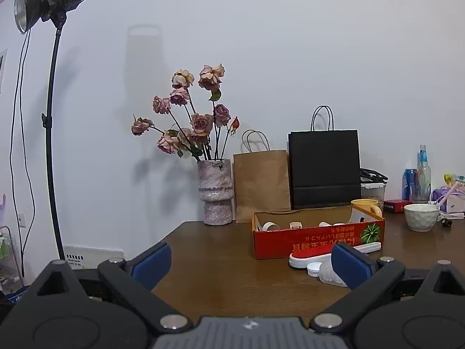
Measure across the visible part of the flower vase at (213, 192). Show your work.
True size ≈ 12.7 cm
Opposite edges: (199, 193), (233, 191)
Size in the image = sqrt((233 - 199)^2 + (193 - 191)^2) = 34 px
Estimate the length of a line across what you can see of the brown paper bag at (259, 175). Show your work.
True size ≈ 21.3 cm
Opposite edges: (233, 176), (288, 174)
Size in the image = sqrt((288 - 233)^2 + (176 - 174)^2) = 55 px
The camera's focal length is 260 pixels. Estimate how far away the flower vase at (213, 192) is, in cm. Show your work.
Distance from the camera = focal length * true size / size in the image = 260 * 12.7 / 34 = 97.1 cm
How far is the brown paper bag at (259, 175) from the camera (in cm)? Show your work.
Distance from the camera = focal length * true size / size in the image = 260 * 21.3 / 55 = 100.7 cm
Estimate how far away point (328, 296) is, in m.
0.409
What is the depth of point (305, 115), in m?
1.031
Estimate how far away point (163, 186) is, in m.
1.094
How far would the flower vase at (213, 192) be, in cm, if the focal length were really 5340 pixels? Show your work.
Distance from the camera = focal length * true size / size in the image = 5340 * 12.7 / 34 = 1994.6 cm
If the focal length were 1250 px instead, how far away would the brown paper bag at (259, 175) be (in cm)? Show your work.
Distance from the camera = focal length * true size / size in the image = 1250 * 21.3 / 55 = 484.1 cm
